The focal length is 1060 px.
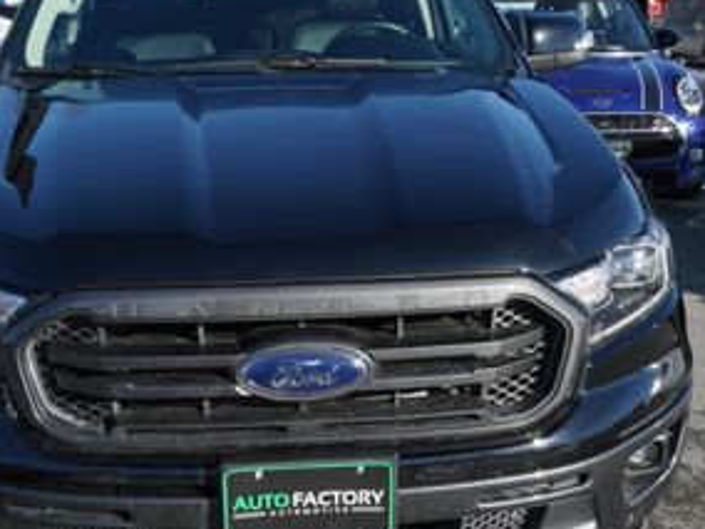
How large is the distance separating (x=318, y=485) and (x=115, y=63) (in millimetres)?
1739

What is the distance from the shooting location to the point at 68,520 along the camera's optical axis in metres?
2.10

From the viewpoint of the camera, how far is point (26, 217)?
2262 mm

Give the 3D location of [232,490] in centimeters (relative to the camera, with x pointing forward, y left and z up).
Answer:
(207, 24, -45)

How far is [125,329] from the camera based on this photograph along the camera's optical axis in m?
2.10

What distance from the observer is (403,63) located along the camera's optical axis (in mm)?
3312

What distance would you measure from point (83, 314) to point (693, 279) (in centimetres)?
465

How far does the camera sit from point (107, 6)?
3.53m

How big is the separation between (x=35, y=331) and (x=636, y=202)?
1447 millimetres

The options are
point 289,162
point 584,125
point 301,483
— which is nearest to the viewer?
point 301,483

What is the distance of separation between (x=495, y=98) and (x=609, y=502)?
121 cm

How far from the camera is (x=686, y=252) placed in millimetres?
6573

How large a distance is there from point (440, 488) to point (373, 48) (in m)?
1.71

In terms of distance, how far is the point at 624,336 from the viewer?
7.70 feet

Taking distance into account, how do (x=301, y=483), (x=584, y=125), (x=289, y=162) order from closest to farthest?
1. (x=301, y=483)
2. (x=289, y=162)
3. (x=584, y=125)

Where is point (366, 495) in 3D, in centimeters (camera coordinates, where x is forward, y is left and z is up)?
(210, -3, -46)

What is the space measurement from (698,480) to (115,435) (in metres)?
2.29

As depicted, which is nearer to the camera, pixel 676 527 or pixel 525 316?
pixel 525 316

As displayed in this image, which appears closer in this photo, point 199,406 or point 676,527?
point 199,406

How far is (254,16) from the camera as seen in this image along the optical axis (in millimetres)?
3506

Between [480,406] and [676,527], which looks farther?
[676,527]

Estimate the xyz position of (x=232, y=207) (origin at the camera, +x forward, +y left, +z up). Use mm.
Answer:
(2269, 260, 123)

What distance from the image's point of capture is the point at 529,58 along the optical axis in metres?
3.68
